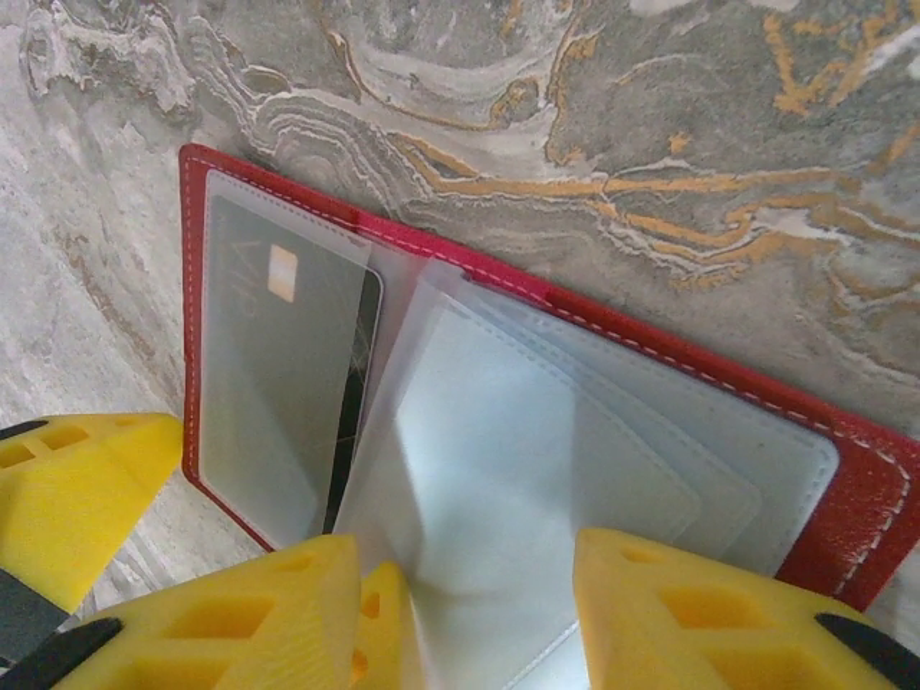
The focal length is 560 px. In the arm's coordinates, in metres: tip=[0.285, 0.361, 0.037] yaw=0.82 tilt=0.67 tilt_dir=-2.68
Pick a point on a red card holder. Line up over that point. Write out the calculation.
Red card holder: pixel (860, 531)
Going straight down, the gripper lands at: (513, 520)
Error right in the image ≈ 0.052 m
Error up in the image ≈ 0.013 m
Image right, in the arm's axes = (cos(yaw), sin(yaw)) = (cos(0.82), sin(0.82)) = (0.682, 0.731)
Image up, in the arm's axes = (-sin(yaw), cos(yaw)) = (-0.731, 0.682)
Move = error right × image right + error up × image up = 0.052 × (0.682, 0.731) + 0.013 × (-0.731, 0.682) = (0.026, 0.047) m
Target = tip + move = (0.285, 0.361) + (0.026, 0.047) = (0.311, 0.408) m
Length of the move = √(0.026² + 0.047²) = 0.054 m
Lined up before the move (within 0.02 m)? 0.054 ≥ 0.02, so no
